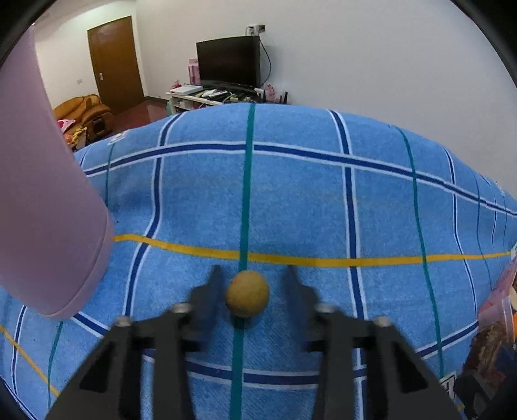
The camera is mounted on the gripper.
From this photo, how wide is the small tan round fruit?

Roughly 2 cm.

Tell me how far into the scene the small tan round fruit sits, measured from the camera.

Roughly 10 cm.

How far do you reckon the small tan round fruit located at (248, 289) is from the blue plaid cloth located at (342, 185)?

Roughly 10 cm.

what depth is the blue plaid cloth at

Roughly 14 cm.

